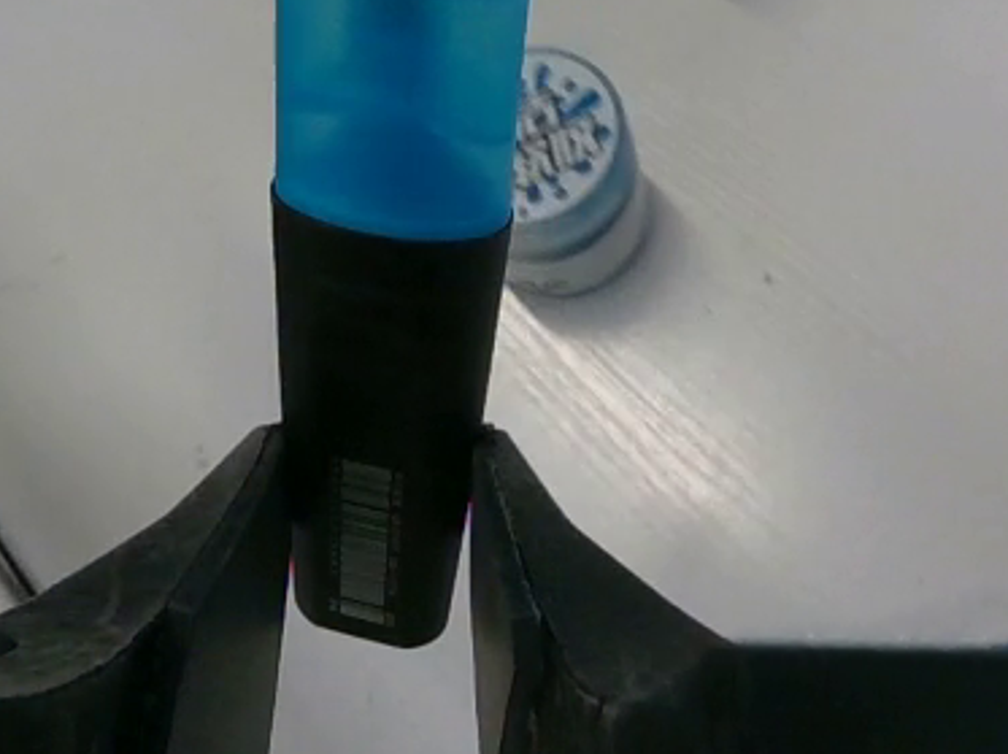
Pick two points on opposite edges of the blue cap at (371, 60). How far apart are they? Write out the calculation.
True span: about 2.4 cm
Edges: (276, 52), (521, 74)
Span in the image = sqrt((521 - 276)^2 + (74 - 52)^2) = 246 px
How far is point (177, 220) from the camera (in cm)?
45.0
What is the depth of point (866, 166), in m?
0.370
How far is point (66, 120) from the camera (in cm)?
48.3
